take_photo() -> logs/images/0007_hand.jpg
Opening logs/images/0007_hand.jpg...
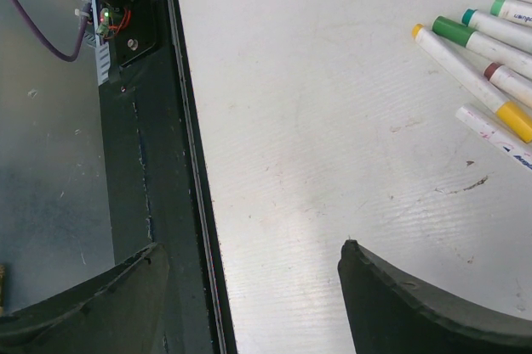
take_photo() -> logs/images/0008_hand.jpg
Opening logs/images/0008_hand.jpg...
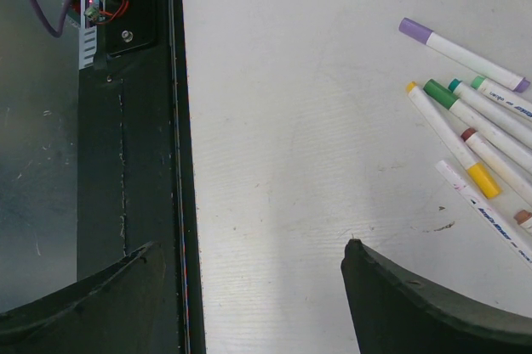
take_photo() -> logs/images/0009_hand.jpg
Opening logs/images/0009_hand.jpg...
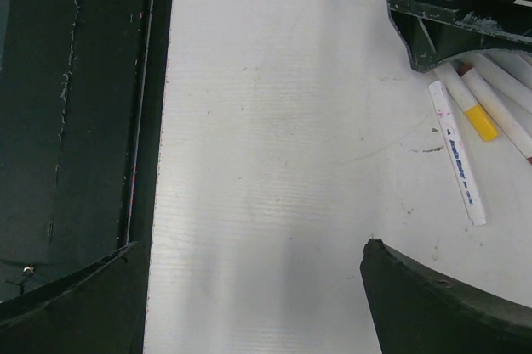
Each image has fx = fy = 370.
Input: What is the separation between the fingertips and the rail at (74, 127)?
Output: About 25.8 centimeters.
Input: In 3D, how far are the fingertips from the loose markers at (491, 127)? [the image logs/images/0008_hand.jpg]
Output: About 26.4 centimeters.
